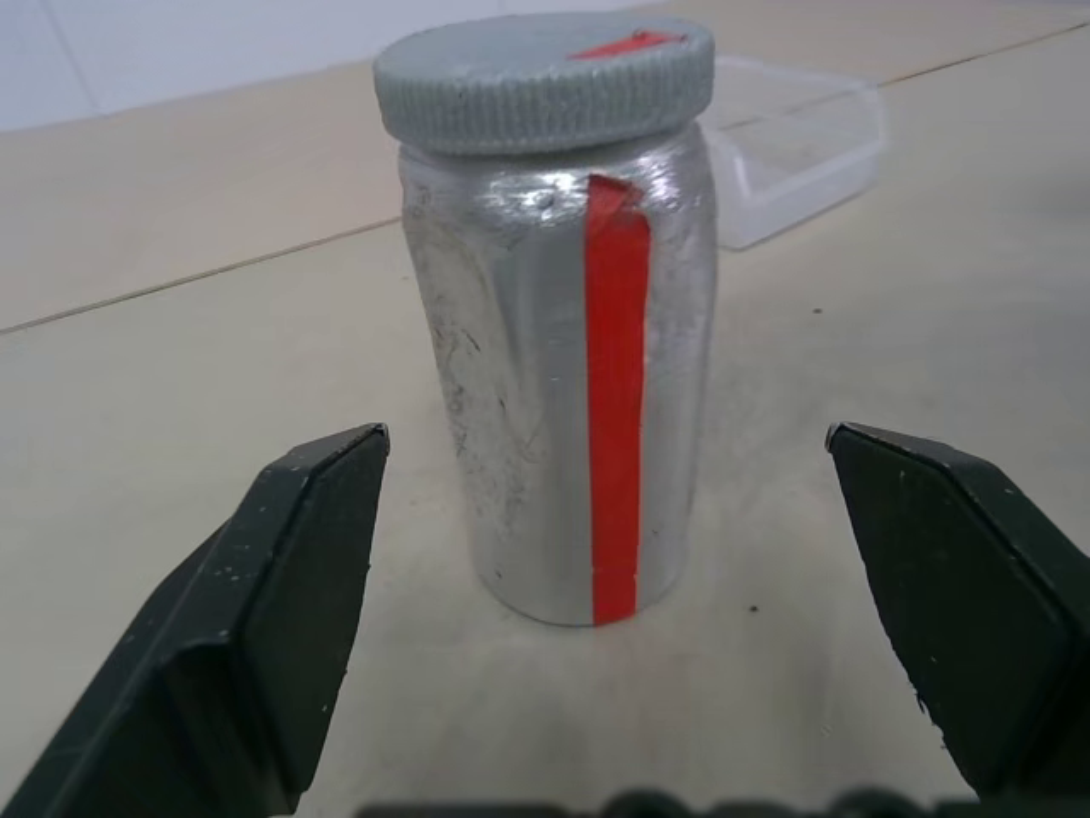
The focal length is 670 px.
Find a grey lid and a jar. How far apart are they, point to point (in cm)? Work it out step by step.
Grey lid: pixel (545, 77), depth ≈ 7.8 cm
Jar: pixel (562, 341), depth ≈ 9.7 cm
Difference in the image plane ≈ 2.9 cm
Depth difference = 9.7 - 7.8 = 1.9 cm
Distance = √(difference in the image plane² + depth difference²) = √(2.9² + 1.9²) = 3.5 cm
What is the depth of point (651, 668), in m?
0.132
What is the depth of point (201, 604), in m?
0.060
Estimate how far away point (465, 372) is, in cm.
11.1
